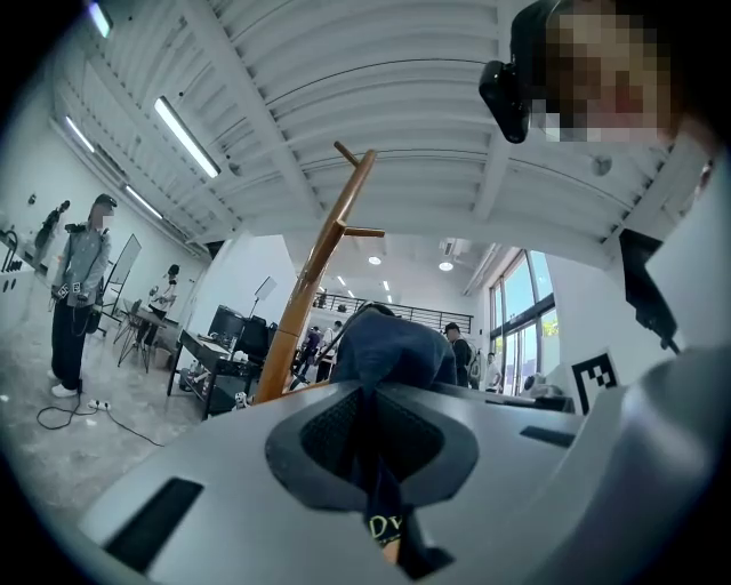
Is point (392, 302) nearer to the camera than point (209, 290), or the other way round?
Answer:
Point (209, 290), I think.
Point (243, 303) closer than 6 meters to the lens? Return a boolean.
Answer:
true
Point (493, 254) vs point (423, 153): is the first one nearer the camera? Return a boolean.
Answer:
false
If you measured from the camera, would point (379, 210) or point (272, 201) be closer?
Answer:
Point (379, 210).
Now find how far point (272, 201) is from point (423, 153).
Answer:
Roughly 2.13 meters.
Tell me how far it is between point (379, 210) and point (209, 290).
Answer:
Somewhere around 2.86 meters.
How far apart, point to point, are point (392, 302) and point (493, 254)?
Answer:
Somewhere around 4.08 meters.
